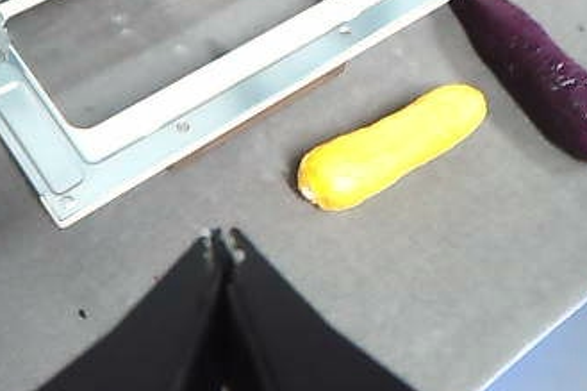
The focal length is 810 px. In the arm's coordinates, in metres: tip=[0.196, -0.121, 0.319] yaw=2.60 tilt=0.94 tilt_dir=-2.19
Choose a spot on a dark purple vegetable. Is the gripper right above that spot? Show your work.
Dark purple vegetable: at (562, 99)
Spot straight below the gripper: below the image
Error right in the image: about 0.237 m
Error up in the image: about 0.225 m
Image right, in the arm's axes = (cos(yaw), sin(yaw)) = (cos(2.60), sin(2.60)) = (-0.857, 0.516)
Image up, in the arm's axes = (-sin(yaw), cos(yaw)) = (-0.516, -0.857)
Move = error right * image right + error up * image up = 0.237 * (-0.857, 0.516) + 0.225 * (-0.516, -0.857) = (-0.319, -0.071) m
Goal = tip + move = (0.196, -0.121) + (-0.319, -0.071) = (-0.123, -0.192) m
Length of the move = sqrt((-0.319)^2 + (-0.071)^2) = 0.327 m
Lined up (within 0.02 m)? 0.327 >= 0.02, so no
